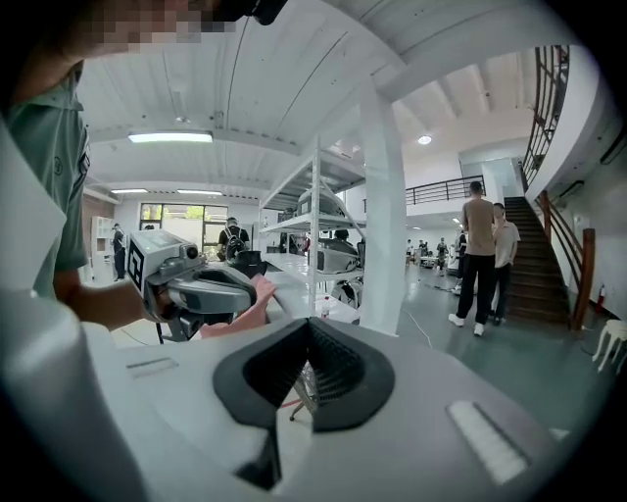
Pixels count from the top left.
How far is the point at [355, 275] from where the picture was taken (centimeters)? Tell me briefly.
The depth of the point at [355, 275] is 115.2 centimeters.
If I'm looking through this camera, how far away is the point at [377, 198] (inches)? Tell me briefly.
From the viewpoint of this photo, the point at [377, 198] is 40.0 inches away.
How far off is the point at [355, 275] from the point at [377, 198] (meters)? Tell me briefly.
As the crow flies, the point at [377, 198] to the point at [355, 275] is 0.613 meters.
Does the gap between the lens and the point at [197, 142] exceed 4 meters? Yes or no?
no
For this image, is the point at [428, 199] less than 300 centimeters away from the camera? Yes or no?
no
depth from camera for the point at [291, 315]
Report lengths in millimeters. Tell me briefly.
In camera coordinates, the point at [291, 315] has a depth of 1230 millimeters.
